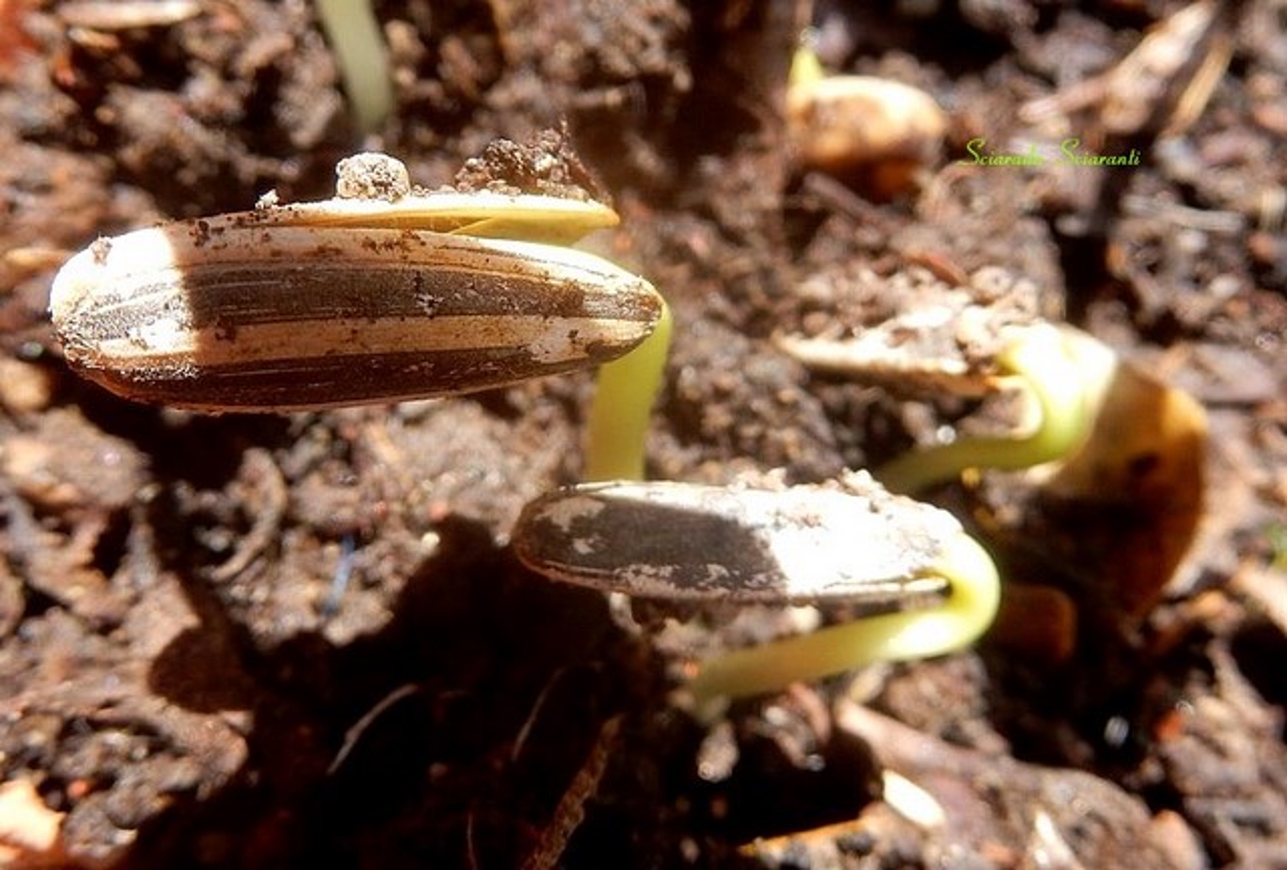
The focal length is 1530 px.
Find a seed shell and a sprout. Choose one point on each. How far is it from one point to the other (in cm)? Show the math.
Seed shell: at (340, 310), depth ≈ 3.3 cm
Sprout: at (771, 567), depth ≈ 3.7 cm
Difference in the image plane ≈ 1.1 cm
Depth difference = 3.7 - 3.3 = 0.4 cm
Straight-line distance = sqrt(difference in the image plane^2 + depth difference^2) = sqrt(1.1^2 + 0.4^2) = 1.2 cm
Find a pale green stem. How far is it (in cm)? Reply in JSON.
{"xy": [865, 633], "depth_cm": 4.3}
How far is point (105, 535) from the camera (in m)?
0.042
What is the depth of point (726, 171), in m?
0.056
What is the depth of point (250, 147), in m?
0.048
